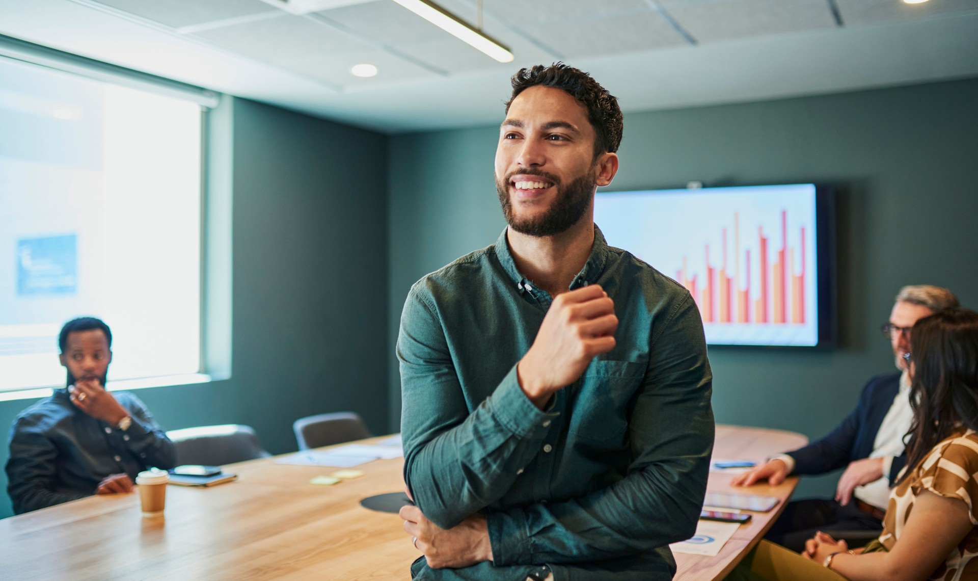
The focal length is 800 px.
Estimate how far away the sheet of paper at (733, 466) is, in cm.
302.9
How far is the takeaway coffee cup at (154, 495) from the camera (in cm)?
229.9
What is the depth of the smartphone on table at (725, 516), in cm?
225.6
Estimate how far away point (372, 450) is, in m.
3.41
